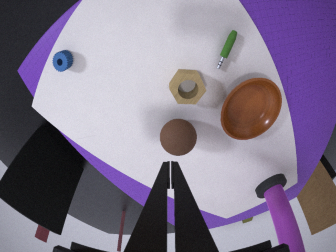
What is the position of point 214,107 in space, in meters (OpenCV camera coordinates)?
(0.056, -0.022, 0.171)

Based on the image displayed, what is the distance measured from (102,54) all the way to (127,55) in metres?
0.03

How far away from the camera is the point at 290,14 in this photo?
0.10m

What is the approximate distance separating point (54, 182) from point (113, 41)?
175.8 cm

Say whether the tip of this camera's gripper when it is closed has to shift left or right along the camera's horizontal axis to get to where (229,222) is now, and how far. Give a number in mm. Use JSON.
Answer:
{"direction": "right", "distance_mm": 262}

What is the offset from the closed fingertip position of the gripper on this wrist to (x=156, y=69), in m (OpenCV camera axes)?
(-0.014, -0.090, 0.024)

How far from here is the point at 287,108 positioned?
170mm

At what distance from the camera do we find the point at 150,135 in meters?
0.20

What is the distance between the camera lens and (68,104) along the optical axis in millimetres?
164

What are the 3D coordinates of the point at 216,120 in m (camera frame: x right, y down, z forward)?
(0.062, -0.007, 0.183)

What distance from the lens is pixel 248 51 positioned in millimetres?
129

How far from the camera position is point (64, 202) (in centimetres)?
121.7

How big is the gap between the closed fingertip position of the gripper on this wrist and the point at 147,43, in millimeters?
114

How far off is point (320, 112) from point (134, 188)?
0.41m

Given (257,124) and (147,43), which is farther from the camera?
(257,124)

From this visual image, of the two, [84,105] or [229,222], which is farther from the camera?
[229,222]

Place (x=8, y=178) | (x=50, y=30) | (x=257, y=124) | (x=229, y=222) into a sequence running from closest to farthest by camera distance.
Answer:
(x=50, y=30), (x=257, y=124), (x=229, y=222), (x=8, y=178)

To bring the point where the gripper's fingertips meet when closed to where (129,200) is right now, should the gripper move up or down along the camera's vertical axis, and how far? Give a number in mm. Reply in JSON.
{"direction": "down", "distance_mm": 1218}

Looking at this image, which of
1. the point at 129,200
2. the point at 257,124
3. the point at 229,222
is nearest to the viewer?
the point at 257,124

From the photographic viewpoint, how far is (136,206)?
238.8 cm

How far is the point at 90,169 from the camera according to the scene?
67.44 inches

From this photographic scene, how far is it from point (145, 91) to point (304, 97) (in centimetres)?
23.8

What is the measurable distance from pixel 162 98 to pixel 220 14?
111 mm

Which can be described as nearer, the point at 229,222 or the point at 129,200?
the point at 229,222

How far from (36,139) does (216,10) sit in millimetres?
1828

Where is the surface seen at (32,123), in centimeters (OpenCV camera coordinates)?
(-162.1, -3.5, 125.5)

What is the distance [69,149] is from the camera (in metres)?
1.50
